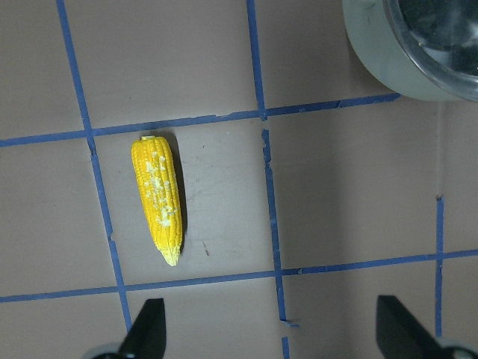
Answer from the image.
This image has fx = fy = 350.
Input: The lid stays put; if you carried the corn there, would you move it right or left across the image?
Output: right
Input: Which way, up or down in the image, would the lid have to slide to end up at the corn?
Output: down
